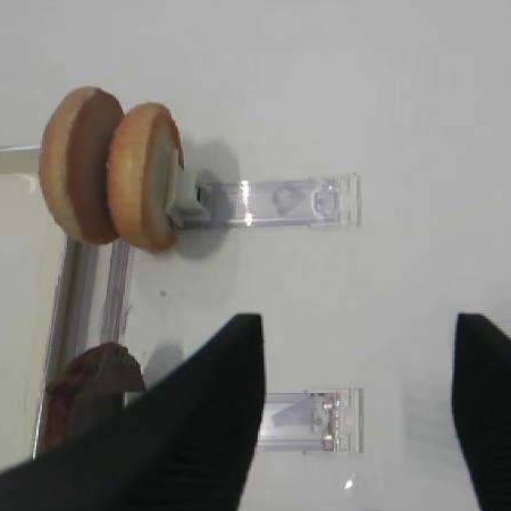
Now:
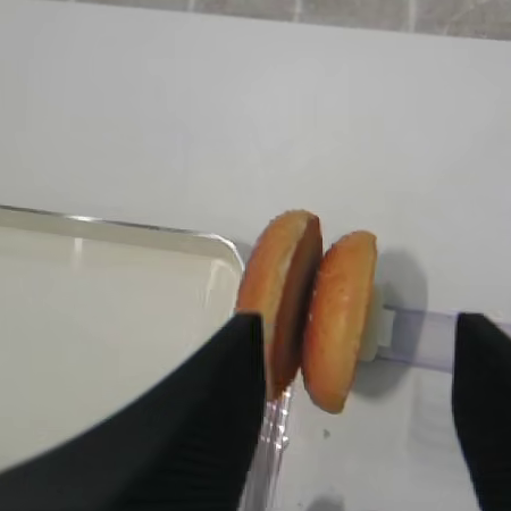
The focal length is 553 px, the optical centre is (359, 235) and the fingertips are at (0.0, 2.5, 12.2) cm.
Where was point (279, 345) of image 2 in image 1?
[77, 184]
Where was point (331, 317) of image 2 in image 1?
[119, 158]
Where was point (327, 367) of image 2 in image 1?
[120, 195]
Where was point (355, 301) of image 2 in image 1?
[137, 141]
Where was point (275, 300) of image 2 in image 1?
[64, 140]
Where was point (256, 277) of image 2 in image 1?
[49, 128]
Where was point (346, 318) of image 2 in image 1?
[132, 157]
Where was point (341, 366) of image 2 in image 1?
[130, 191]
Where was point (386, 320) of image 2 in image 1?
[186, 177]
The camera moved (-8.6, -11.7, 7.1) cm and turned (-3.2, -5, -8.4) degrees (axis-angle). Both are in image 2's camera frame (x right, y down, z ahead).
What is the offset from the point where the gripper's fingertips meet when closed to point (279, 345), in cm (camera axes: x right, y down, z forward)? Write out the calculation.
Same point in image 1: (77, 184)
Lens distortion: small
Corrected for the turn = (77, 184) rotated by (3.2, 5, 8.4) degrees = (145, 119)
Parallax in y = 119 - 345 = -226 px
Pixels from centre = 119 - 235 = -116 px
Depth = (focal length * move down - pixels from centre * move ahead) / parallax = (553 * (-11.7) - (-116) * 7.1) / (-226) = (-6470.1 - (-823.6)) / (-226) = -5646.5 / (-226) = 25.0 cm
Right of the camera = (x - centre x) * depth / focal length = (279 - 359) * 25.0 / 553 = -3.6 cm
Down from the camera = (y - centre y) * depth / focal length = (345 - 235) * 25.0 / 553 = 5.0 cm
From the fingertips = (right, down, depth) - fingertips = (-3.6, 5.0, 25.0) - (0.0, 2.5, 12.2) = (-3.6, 2.5, 12.8) cm
Between the fingers? no
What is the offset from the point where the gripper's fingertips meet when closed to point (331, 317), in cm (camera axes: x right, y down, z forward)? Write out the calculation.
Same point in image 1: (119, 158)
Lens distortion: small
Corrected for the turn = (119, 158) rotated by (3.2, 5, 8.4) degrees = (188, 99)
Parallax in y = 99 - 317 = -218 px
Pixels from centre = 99 - 235 = -136 px
Depth = (focal length * move down - pixels from centre * move ahead) / parallax = (553 * (-11.7) - (-136) * 7.1) / (-218) = (-6470.1 - (-965.6)) / (-218) = -5504.5 / (-218) = 25.2 cm
Right of the camera = (x - centre x) * depth / focal length = (331 - 359) * 25.2 / 553 = -1.3 cm
Down from the camera = (y - centre y) * depth / focal length = (317 - 235) * 25.2 / 553 = 3.7 cm
From the fingertips = (right, down, depth) - fingertips = (-1.3, 3.7, 25.2) - (0.0, 2.5, 12.2) = (-1.3, 1.2, 13.0) cm
Between the fingers? no
